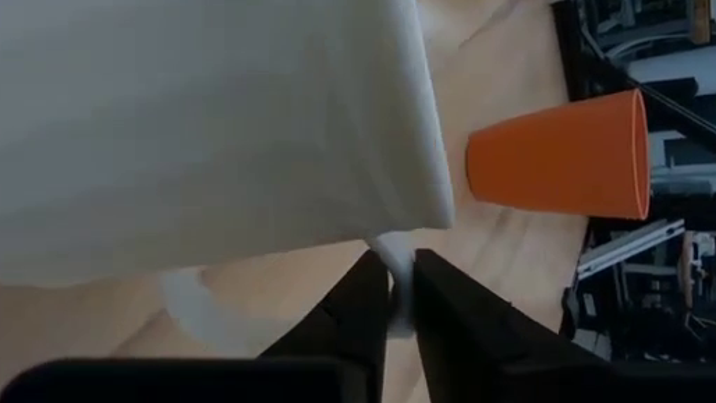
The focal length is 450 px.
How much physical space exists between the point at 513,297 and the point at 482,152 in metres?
0.147

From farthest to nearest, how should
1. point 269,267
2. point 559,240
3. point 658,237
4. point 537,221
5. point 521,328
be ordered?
1. point 658,237
2. point 559,240
3. point 537,221
4. point 269,267
5. point 521,328

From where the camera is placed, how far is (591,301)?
0.711m

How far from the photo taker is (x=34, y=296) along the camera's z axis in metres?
0.115

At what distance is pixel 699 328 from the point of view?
67.8cm

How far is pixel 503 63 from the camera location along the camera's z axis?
389 millimetres

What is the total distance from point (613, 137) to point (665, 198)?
0.467m

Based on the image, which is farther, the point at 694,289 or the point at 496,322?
the point at 694,289

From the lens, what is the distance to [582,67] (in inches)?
21.59

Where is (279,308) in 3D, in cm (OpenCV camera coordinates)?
(-3.1, 4.2, 17.9)

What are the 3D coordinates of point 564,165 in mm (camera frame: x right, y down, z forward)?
(123, -22, 267)

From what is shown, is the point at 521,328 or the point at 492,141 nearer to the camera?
the point at 521,328

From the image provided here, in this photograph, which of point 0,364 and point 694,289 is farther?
point 694,289

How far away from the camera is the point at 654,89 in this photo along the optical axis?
54.2 centimetres

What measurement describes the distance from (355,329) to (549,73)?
51.2cm

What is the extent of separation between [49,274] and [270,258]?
81mm

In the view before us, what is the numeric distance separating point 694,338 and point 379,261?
0.814 metres

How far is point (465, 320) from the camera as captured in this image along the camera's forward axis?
0.070m

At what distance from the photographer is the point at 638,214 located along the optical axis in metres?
0.262

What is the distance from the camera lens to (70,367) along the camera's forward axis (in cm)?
3.5

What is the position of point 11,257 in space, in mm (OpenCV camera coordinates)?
(-77, 12, 100)

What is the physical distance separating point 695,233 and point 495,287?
1.381 ft

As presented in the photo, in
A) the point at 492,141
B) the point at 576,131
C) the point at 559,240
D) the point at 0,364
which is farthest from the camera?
the point at 559,240
